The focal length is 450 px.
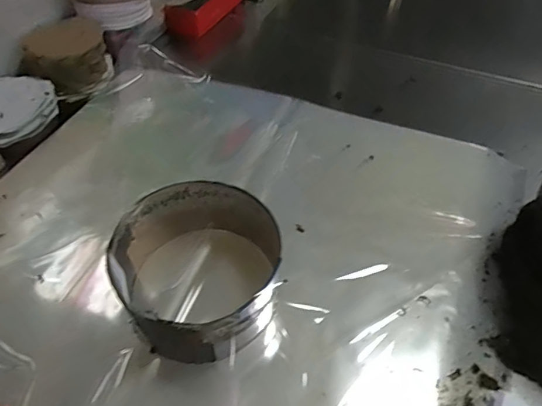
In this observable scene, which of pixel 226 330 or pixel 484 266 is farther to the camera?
pixel 484 266

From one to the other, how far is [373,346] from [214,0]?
0.82 meters

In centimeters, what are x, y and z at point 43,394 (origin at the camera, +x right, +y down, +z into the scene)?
(-25.5, 21.5, 51.0)

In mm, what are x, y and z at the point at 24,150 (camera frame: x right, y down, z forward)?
(-392, -83, 722)

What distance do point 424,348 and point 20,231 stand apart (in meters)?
0.55

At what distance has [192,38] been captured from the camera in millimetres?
1010

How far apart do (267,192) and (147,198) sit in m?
0.23

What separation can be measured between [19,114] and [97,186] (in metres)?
0.19

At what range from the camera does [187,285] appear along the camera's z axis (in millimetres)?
582

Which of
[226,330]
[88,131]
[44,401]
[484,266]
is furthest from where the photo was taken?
[88,131]

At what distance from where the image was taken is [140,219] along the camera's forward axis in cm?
54.5

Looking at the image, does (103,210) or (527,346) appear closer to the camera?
(527,346)

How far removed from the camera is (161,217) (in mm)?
581

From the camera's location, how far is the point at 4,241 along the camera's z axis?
2.024 ft

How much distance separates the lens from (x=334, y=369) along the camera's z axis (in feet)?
1.67

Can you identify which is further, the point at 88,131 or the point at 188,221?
the point at 88,131

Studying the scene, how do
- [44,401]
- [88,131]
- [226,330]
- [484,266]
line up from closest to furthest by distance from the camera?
[226,330] < [44,401] < [484,266] < [88,131]

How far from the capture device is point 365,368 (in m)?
0.51

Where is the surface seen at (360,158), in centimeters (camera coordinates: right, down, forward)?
(14.8, -7.4, 74.9)

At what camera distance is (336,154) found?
2.440ft

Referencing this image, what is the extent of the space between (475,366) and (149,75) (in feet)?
2.21

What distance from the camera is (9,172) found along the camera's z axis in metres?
0.69

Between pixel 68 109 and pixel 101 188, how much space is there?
0.20m
